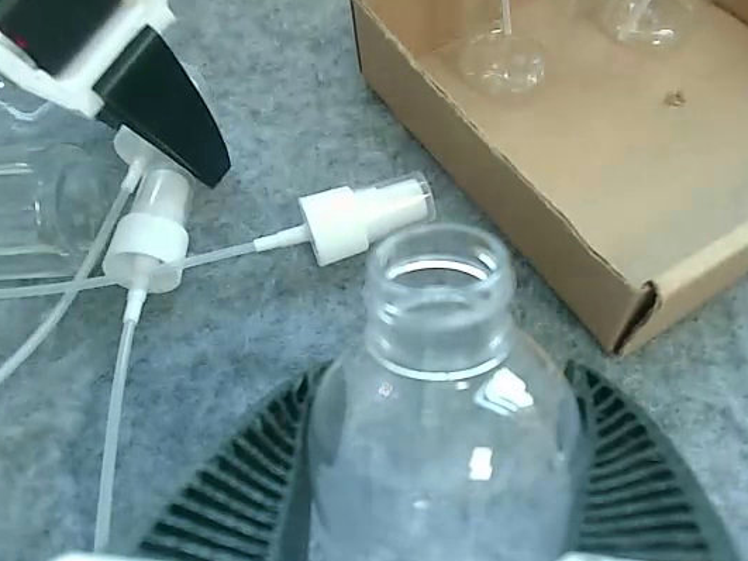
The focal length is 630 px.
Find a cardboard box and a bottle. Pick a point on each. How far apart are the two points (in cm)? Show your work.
Cardboard box: at (641, 202), depth ≈ 22.1 cm
Bottle: at (447, 441), depth ≈ 9.9 cm
Offset across the image ≈ 8.7 cm
Depth offset = 22.1 − 9.9 = 12.2 cm
Straight-line distance = √(offset across the image² + depth offset²) = √(8.7² + 12.2²) = 15.0 cm
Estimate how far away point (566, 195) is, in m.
0.223
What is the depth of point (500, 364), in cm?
10.4
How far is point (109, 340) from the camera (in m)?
0.199
